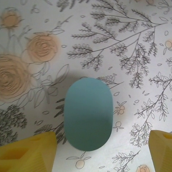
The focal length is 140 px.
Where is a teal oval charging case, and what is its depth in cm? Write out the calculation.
Location: (88, 114)
Edge pixels: (88, 77), (88, 151)
Size in pixels = 151 - 77 = 74 px
True size ≈ 5.9 cm
Depth = focal length * true size / size in pixels = 140 * 5.9 / 74 = 11.2 cm
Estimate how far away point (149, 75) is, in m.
0.153
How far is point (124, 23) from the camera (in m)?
0.153
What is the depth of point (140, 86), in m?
0.150
